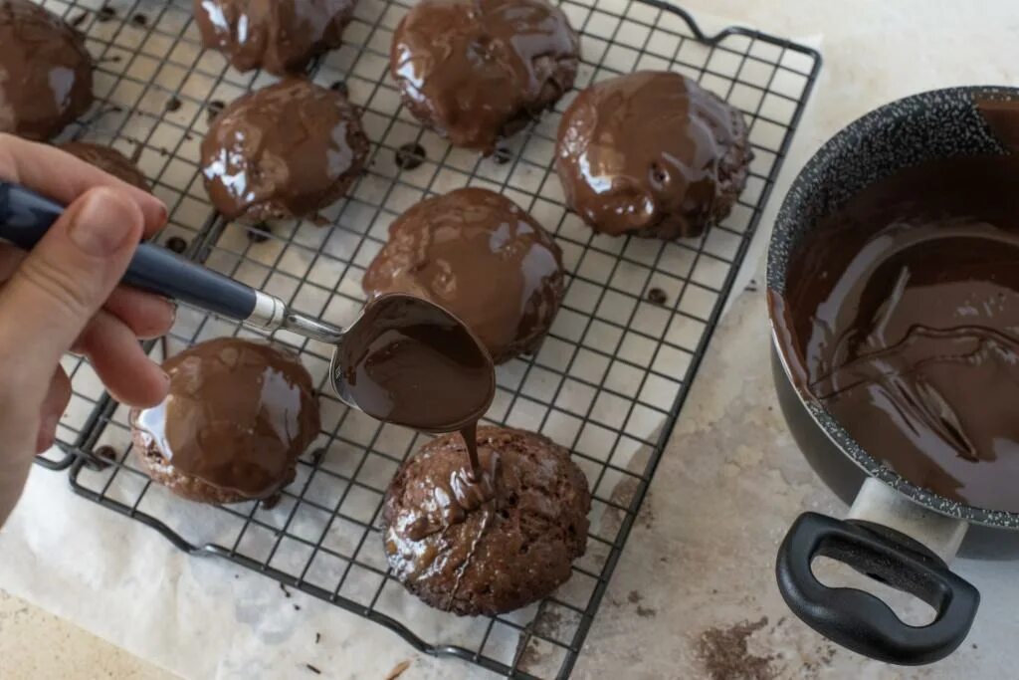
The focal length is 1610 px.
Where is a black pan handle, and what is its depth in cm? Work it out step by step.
Position in the image: (863, 606)
Edges: (779, 548), (967, 631)
Size in pixels = sqrt((967 - 779)**2 + (631 - 548)**2) = 206 px
True size ~ 6.2 cm
Distance = focal length * true size / size in pixels = 1610 * 6.2 / 206 = 48.5 cm
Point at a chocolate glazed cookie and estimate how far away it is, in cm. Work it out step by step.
Position in the image: (491, 529)
Edges: (386, 554), (588, 493)
Size in pixels = sqrt((588 - 386)**2 + (554 - 493)**2) = 211 px
True size ~ 7.8 cm
Distance = focal length * true size / size in pixels = 1610 * 7.8 / 211 = 59.5 cm
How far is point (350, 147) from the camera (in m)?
0.685
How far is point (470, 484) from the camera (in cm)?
58.9
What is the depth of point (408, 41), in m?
0.686
